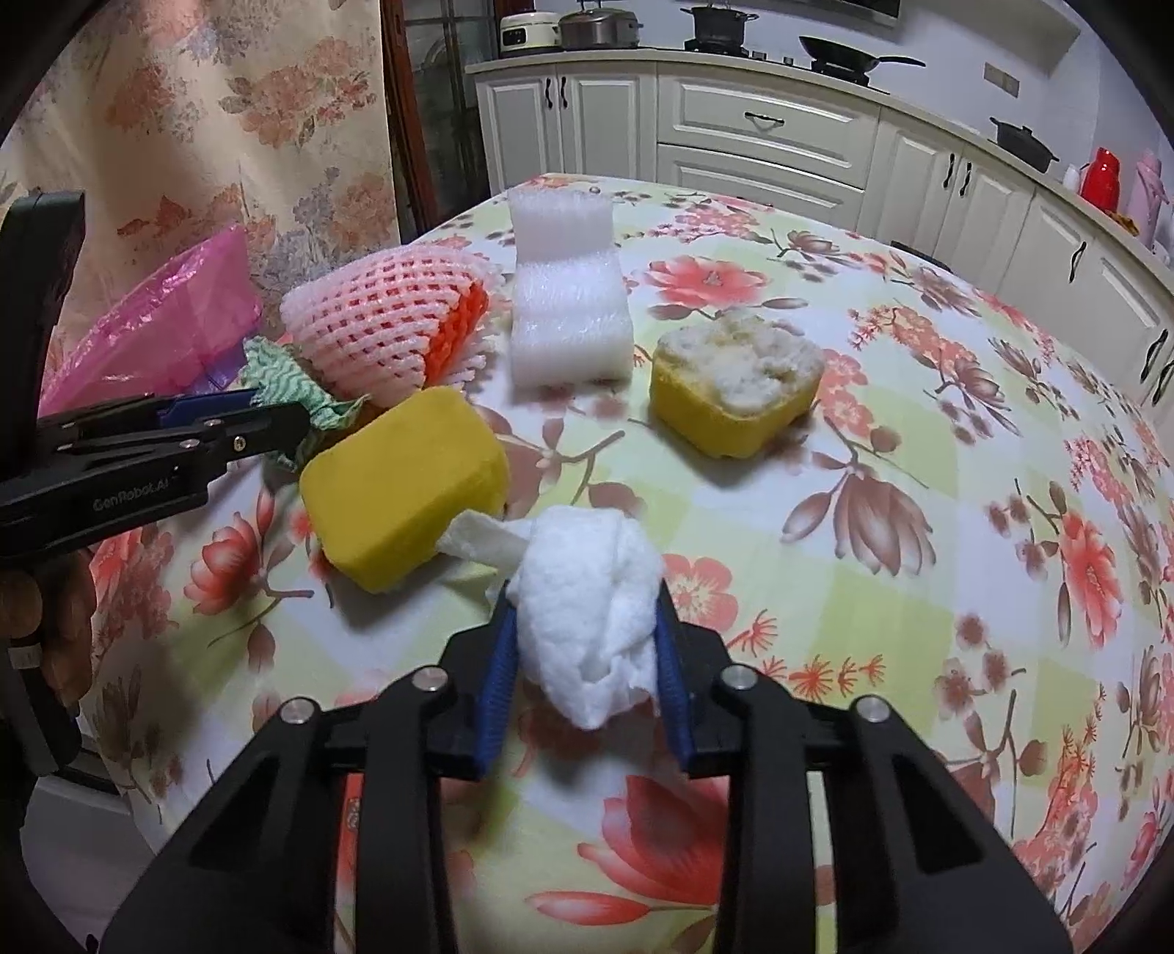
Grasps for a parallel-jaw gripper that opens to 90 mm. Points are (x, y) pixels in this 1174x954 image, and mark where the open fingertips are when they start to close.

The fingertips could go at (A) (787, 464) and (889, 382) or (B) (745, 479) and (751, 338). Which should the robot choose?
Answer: B

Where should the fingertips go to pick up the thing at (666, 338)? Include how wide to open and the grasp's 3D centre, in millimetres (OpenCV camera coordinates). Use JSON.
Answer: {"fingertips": [[635, 409], [825, 404]], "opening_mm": 84, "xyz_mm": [61, -31, 174]}

